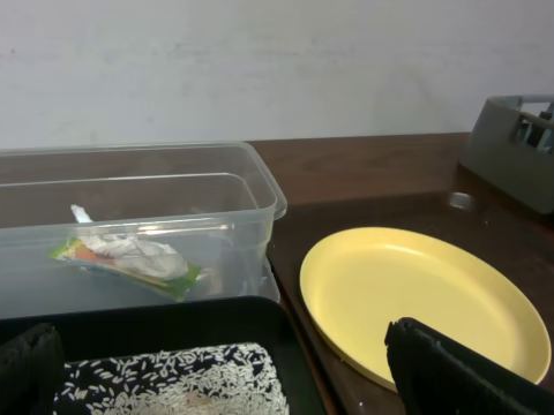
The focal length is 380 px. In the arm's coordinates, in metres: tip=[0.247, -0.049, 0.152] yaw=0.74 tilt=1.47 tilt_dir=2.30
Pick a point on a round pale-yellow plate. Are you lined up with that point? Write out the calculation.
Round pale-yellow plate: at (384, 274)
Spot straight below the gripper: below the picture
Error right in the picture ≈ 0.161 m
Error up in the picture ≈ 0.201 m
Picture right, in the arm's axes = (cos(yaw), sin(yaw)) = (cos(0.74), sin(0.74)) = (0.738, 0.674)
Picture up, in the arm's axes = (-sin(yaw), cos(yaw)) = (-0.674, 0.738)
Move = error right × picture right + error up × picture up = 0.161 × (0.738, 0.674) + 0.201 × (-0.674, 0.738) = (-0.017, 0.257) m
Goal = tip + move = (0.247, -0.049) + (-0.017, 0.257) = (0.230, 0.208) m
Distance to move = √((-0.017)² + 0.257²) = 0.258 m
Lined up (within 0.02 m)? 0.258 ≥ 0.02, so no
